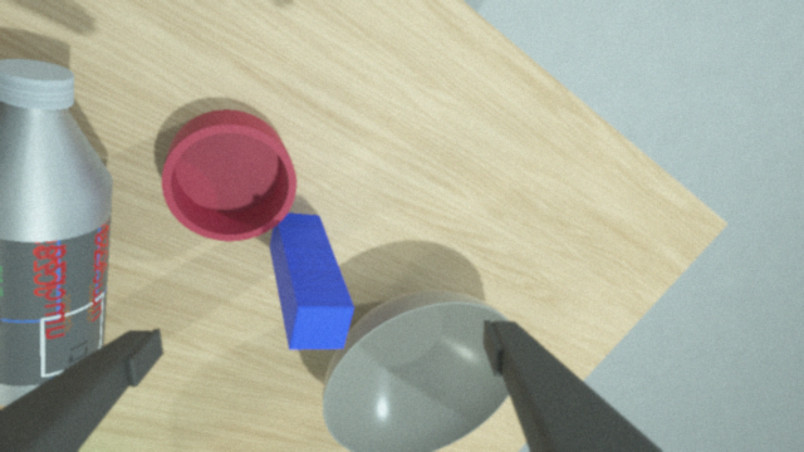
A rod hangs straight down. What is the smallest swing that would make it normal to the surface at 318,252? 90 degrees
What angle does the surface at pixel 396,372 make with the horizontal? 40 degrees
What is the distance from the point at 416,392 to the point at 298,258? 19.6 centimetres
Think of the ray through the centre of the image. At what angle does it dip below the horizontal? 55 degrees
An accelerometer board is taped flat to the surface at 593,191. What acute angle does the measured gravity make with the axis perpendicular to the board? 0 degrees
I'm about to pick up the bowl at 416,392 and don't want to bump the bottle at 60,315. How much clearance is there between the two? 13.5 centimetres
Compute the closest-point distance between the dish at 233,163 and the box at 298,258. 0.6 centimetres
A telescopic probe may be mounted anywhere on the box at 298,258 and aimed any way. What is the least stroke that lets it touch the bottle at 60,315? 9.0 centimetres
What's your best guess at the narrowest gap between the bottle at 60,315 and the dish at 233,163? 2.3 centimetres
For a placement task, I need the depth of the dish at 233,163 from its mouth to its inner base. 2.5 centimetres
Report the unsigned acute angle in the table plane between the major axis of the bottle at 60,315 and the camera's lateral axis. 73 degrees
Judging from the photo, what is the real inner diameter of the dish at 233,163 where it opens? 6.3 centimetres
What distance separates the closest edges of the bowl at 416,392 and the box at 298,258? 3.4 centimetres
